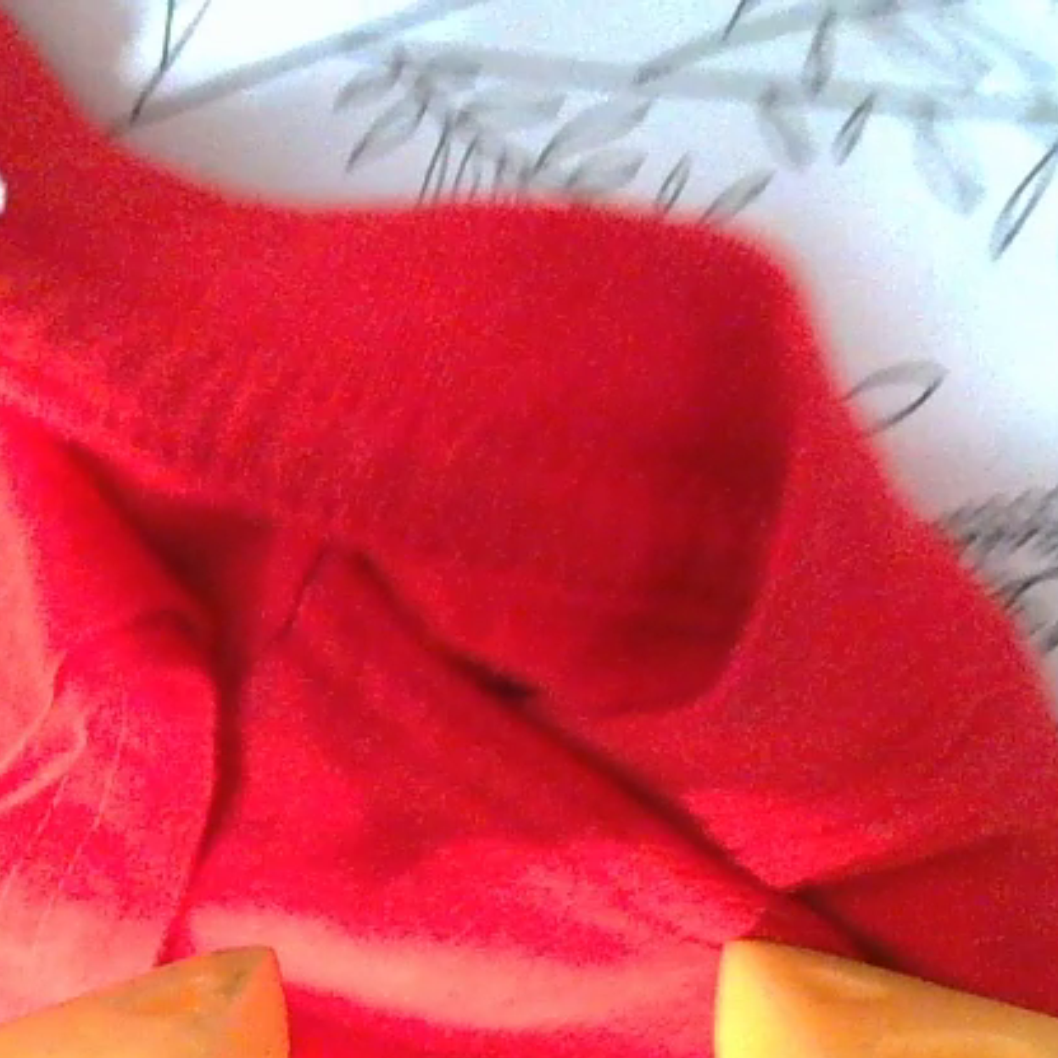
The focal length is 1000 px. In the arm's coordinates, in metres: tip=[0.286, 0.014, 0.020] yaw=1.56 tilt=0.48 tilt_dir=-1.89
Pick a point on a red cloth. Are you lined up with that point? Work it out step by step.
Red cloth: at (545, 586)
Where the gripper would land: (523, 963)
Gap right in the picture ≈ 0.002 m
Gap up in the picture ≈ 0.038 m
Picture right, in the arm's axes = (cos(yaw), sin(yaw)) = (cos(1.56), sin(1.56)) = (0.011, 1.000)
Picture up, in the arm's axes = (-sin(yaw), cos(yaw)) = (-1.000, 0.011)
Move = gap right × picture right + gap up × picture up = 0.002 × (0.011, 1.000) + 0.038 × (-1.000, 0.011) = (-0.038, 0.002) m
Goal = tip + move = (0.286, 0.014) + (-0.038, 0.002) = (0.248, 0.016) m
Distance to move = √((-0.038)² + 0.002²) = 0.038 m
Lined up (within 0.02 m)? 0.038 ≥ 0.02, so no
